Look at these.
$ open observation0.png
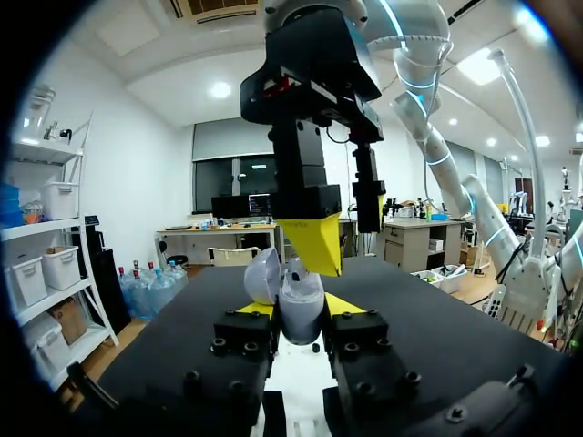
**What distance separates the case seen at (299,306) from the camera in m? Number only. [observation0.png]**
0.1

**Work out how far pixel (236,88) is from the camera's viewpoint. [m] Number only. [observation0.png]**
1.9

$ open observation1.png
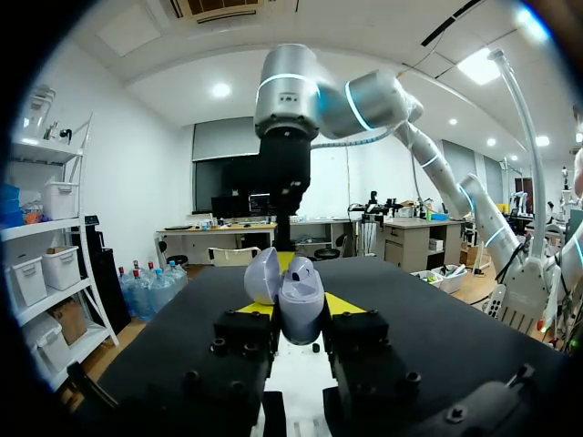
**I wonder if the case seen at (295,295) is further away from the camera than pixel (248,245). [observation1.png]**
No

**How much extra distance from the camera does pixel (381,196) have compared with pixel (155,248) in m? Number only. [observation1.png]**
0.9

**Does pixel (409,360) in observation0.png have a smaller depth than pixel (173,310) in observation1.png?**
Yes

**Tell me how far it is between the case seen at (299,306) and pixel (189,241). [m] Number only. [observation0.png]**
3.1

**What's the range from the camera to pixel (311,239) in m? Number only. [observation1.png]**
2.8

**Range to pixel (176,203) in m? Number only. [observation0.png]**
2.7

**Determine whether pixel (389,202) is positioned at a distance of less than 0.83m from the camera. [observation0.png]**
No

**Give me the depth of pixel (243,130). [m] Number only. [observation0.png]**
2.8

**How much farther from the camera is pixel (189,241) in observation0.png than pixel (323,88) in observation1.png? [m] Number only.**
2.4

